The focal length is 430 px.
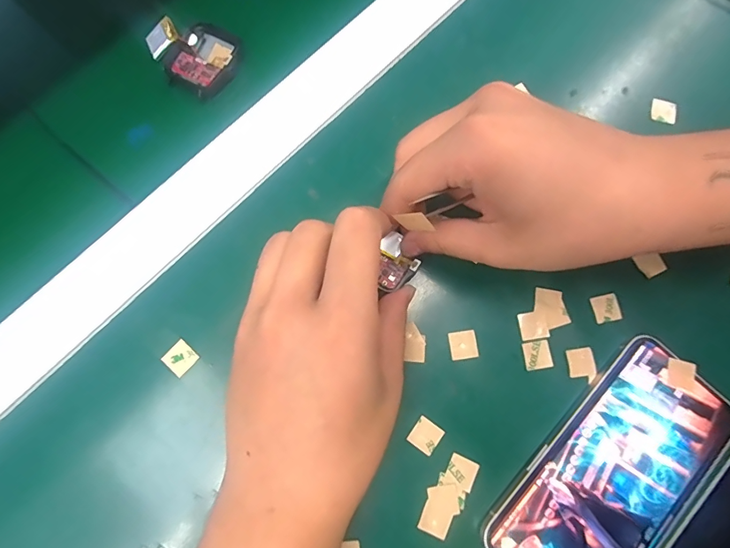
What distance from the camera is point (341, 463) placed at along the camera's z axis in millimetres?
170

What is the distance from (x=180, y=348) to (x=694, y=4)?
40.3cm

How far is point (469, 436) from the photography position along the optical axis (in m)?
0.232

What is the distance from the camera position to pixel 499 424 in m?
0.233

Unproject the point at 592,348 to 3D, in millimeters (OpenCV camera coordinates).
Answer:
(129, 42, 244)

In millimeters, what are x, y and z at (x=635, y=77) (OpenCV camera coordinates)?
(176, -128, 280)

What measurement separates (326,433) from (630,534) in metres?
0.174

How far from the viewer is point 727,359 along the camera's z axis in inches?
9.94

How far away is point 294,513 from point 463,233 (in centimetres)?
14.2

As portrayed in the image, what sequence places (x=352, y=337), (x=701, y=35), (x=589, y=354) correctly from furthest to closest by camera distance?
1. (x=701, y=35)
2. (x=589, y=354)
3. (x=352, y=337)

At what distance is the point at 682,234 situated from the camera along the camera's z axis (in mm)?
177

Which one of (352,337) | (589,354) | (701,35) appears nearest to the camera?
(352,337)

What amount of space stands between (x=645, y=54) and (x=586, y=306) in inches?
7.04

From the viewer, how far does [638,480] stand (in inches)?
8.78

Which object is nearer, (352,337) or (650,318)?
(352,337)

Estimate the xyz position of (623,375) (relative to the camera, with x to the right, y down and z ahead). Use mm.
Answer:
(141, 56, 234)

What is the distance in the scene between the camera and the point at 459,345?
0.241 meters

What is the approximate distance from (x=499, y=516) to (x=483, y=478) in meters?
0.018

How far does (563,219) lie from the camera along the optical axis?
0.570 feet

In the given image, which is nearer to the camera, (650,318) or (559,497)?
(559,497)

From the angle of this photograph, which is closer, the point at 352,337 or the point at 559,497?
the point at 352,337

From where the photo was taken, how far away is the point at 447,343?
0.792ft

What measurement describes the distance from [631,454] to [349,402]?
0.163 metres
